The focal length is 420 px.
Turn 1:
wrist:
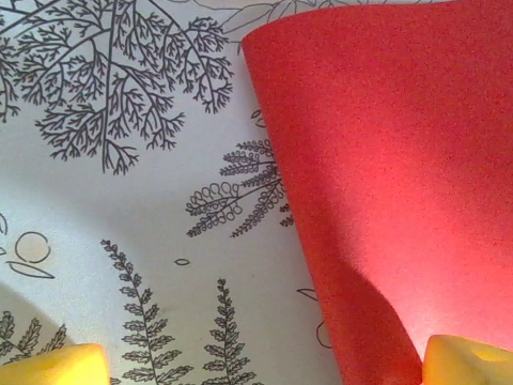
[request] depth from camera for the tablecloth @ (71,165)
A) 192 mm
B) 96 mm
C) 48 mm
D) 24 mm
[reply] B)
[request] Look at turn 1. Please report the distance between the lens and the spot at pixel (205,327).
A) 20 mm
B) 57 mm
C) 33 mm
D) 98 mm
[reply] D)
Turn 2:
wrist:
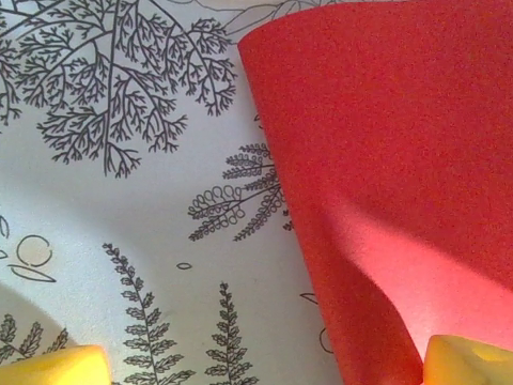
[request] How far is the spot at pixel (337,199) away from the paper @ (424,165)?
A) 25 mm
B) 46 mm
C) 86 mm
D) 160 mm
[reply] A)
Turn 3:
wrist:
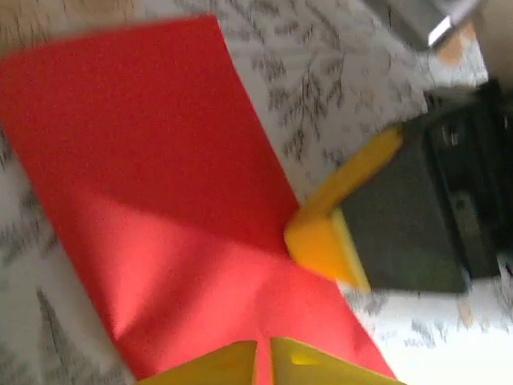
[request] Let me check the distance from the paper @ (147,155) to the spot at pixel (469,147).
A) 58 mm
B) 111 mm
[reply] B)
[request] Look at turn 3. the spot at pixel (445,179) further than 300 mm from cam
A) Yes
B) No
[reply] B)
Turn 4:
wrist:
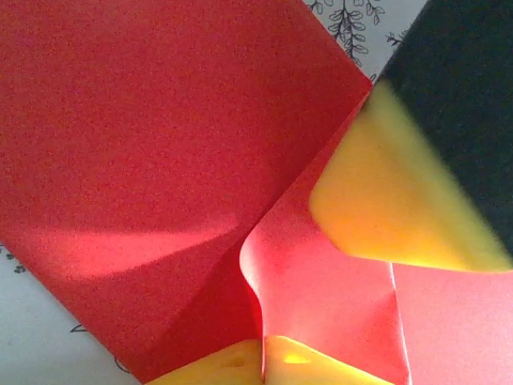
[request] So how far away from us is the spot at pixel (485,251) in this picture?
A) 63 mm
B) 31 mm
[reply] A)
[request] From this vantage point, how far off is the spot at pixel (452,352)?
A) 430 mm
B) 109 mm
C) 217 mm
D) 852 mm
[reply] B)
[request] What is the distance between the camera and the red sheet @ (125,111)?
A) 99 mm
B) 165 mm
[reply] A)
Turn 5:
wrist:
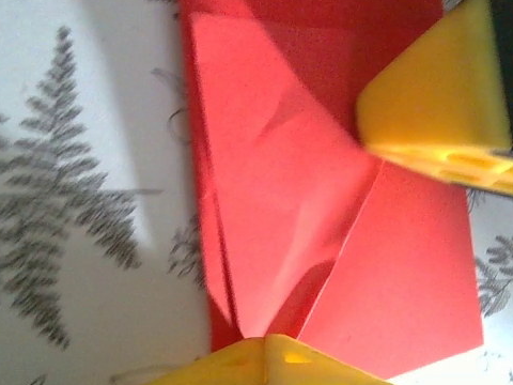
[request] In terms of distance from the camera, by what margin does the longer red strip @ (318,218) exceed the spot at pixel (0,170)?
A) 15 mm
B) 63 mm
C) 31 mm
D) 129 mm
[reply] C)
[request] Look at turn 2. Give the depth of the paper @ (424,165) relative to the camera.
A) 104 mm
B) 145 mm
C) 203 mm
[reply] A)
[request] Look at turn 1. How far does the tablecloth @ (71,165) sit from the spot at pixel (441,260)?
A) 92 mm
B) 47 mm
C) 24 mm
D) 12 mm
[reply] A)
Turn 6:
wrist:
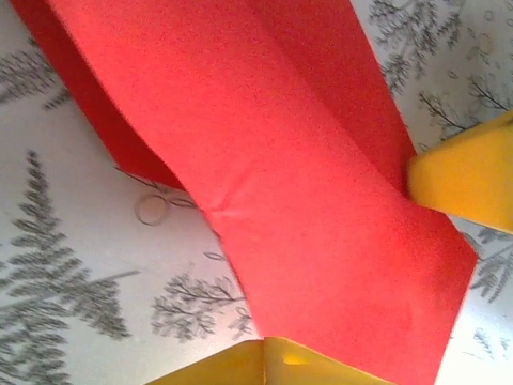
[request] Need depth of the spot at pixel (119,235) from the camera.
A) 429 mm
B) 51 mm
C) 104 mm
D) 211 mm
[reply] C)
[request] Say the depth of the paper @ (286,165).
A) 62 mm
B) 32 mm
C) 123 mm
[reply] C)
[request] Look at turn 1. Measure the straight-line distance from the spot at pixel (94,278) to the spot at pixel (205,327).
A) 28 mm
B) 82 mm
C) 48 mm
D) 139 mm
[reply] A)
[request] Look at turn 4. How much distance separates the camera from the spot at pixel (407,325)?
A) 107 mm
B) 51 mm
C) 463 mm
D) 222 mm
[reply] A)
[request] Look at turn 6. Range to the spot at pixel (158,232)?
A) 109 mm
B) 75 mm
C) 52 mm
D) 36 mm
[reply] A)
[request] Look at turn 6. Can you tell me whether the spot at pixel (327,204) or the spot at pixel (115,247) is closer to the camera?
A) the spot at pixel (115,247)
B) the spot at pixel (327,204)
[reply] A)
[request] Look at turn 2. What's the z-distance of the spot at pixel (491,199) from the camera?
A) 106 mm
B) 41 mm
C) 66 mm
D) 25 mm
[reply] A)
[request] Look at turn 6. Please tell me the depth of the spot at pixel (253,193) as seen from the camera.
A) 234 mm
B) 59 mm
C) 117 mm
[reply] C)
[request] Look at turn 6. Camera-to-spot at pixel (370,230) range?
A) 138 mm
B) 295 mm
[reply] A)
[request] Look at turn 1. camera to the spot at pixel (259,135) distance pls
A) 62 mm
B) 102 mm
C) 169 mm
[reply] B)
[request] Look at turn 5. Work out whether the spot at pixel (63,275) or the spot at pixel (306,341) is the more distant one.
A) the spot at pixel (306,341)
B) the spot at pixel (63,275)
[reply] A)
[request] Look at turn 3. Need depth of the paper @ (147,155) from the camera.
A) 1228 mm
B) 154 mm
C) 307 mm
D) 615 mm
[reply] B)
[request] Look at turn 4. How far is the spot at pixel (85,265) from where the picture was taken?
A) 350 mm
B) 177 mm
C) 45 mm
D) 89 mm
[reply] D)
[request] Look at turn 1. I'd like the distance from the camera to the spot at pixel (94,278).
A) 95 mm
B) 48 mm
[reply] A)
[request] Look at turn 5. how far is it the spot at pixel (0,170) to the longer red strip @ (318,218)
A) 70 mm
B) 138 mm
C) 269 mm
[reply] A)
